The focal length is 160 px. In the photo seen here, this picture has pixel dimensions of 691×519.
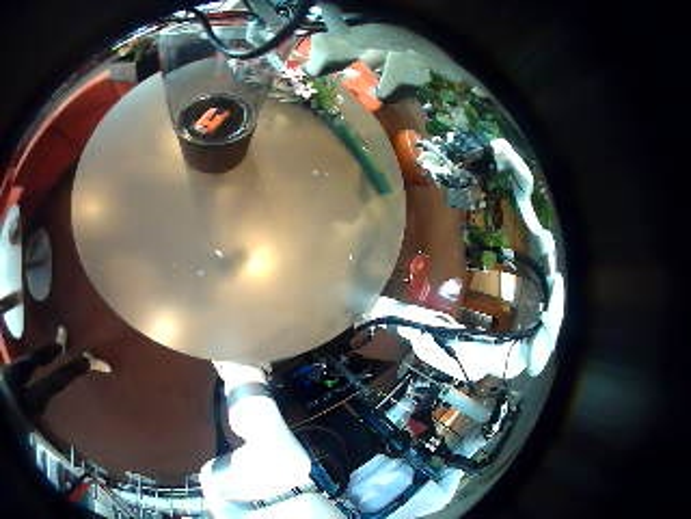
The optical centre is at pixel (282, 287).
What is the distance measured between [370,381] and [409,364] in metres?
3.271

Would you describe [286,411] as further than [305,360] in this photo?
No

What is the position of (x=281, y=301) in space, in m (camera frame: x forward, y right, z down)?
(0.329, 0.004, 0.027)

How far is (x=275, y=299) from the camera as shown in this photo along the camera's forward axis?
0.323 meters

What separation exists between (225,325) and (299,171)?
0.341 metres

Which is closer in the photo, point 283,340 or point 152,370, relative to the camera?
point 283,340

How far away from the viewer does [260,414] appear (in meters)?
0.221

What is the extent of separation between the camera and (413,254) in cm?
175.2

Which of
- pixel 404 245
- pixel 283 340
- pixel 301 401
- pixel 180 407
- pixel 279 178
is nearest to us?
pixel 279 178

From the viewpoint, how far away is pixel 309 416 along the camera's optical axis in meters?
0.321

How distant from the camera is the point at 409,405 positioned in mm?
2006

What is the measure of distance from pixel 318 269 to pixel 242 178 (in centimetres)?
23.6

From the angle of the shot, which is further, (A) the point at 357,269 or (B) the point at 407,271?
(B) the point at 407,271

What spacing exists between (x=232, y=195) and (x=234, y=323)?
9.24 inches

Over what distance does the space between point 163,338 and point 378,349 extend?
2327 millimetres

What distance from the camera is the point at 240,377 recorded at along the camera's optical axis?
0.987ft

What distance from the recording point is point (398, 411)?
2036 millimetres

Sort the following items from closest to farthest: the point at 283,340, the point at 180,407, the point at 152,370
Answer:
the point at 283,340
the point at 152,370
the point at 180,407

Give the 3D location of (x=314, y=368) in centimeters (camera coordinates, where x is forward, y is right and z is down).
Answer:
(46.1, 10.6, 24.8)

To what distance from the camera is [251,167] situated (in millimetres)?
253

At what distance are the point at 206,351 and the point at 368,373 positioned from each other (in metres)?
0.441

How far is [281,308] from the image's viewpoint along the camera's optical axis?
332 millimetres

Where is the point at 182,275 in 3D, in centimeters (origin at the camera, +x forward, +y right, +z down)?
(25.0, -16.6, -2.2)
